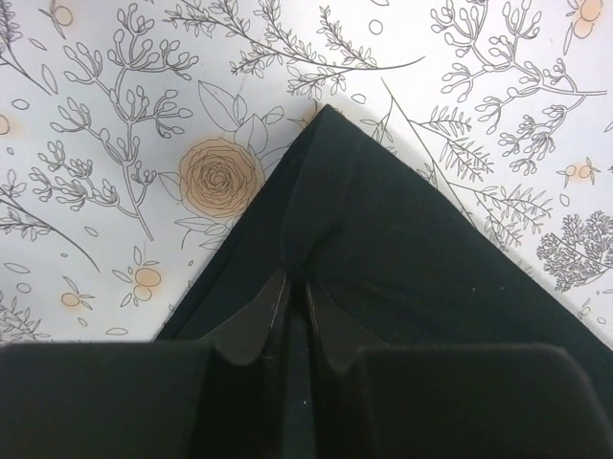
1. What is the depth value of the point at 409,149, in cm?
Looks like 18.6 cm.
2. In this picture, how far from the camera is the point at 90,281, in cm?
I'd say 19.3 cm.
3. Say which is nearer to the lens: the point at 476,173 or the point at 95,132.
The point at 95,132.
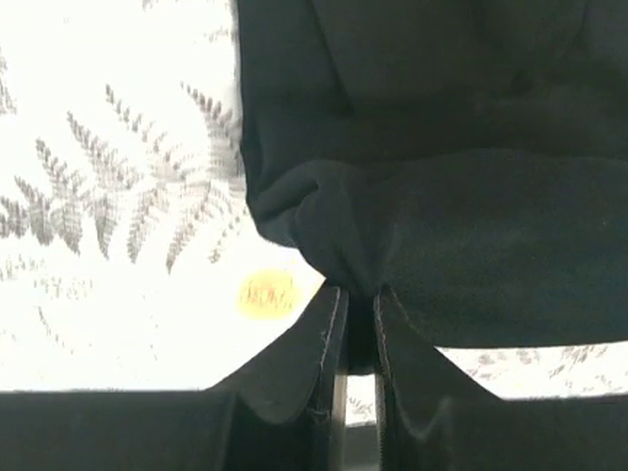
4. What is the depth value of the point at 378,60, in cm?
Looks like 25.6 cm.
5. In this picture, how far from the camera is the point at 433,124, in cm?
I'd say 26.0 cm.
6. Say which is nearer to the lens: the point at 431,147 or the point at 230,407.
The point at 230,407.
